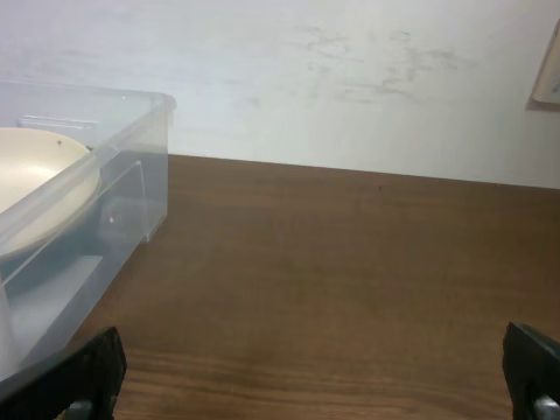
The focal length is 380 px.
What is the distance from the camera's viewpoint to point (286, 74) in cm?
54.7

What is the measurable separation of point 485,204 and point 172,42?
0.507m

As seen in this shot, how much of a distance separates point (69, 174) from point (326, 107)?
0.397 meters

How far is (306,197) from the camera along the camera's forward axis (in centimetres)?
52.1

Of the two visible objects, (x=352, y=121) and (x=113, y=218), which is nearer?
(x=113, y=218)

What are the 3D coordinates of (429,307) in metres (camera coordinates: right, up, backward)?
(0.141, -0.092, -0.347)

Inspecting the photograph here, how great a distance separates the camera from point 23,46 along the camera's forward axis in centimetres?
56.1

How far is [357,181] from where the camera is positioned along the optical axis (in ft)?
1.889

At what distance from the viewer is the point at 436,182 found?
593 mm

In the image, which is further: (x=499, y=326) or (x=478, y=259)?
(x=478, y=259)

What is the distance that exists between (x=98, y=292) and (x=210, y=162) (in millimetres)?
310

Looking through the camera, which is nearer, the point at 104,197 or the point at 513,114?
the point at 104,197

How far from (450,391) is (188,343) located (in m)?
0.202

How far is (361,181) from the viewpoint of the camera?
1.890 ft

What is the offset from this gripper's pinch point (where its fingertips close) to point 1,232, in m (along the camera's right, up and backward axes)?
(-0.145, 0.023, -0.103)

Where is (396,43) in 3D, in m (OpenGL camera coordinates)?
(0.161, 0.230, -0.512)

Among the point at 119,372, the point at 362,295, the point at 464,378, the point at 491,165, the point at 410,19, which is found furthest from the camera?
the point at 491,165

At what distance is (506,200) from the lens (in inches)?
21.82

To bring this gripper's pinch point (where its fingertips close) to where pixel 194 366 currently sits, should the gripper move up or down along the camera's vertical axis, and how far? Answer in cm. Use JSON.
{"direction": "down", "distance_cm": 8.1}

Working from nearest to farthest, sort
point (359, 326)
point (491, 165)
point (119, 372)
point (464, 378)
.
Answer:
point (119, 372), point (464, 378), point (359, 326), point (491, 165)

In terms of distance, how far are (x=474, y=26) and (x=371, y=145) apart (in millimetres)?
212

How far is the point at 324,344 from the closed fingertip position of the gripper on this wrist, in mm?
227

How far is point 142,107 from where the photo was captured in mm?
419

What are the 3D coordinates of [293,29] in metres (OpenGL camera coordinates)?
(0.019, 0.247, -0.517)

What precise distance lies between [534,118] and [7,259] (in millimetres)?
646

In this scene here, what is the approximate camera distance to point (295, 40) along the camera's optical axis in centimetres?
52.3

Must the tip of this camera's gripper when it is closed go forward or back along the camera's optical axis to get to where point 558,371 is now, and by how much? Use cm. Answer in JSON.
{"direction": "back", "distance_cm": 2.7}
